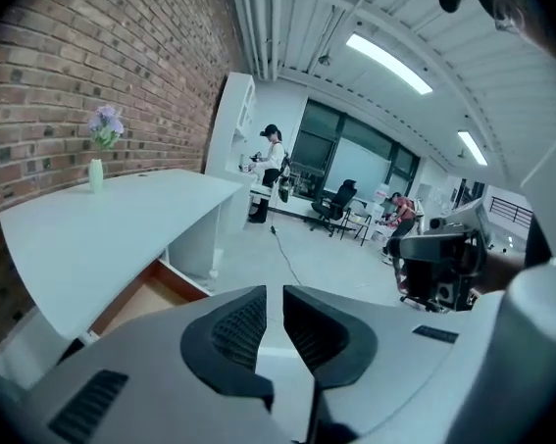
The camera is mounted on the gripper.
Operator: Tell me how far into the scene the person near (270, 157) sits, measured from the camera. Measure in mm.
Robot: Maybe 2145 mm.
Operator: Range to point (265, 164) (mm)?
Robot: Its depth is about 2107 mm.
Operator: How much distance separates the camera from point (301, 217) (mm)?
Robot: Maybe 3419 mm.
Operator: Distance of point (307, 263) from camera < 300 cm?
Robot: Yes
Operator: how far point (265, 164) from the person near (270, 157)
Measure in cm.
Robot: Roughly 15.2 cm.
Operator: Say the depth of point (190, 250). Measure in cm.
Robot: 104.8 cm from the camera.
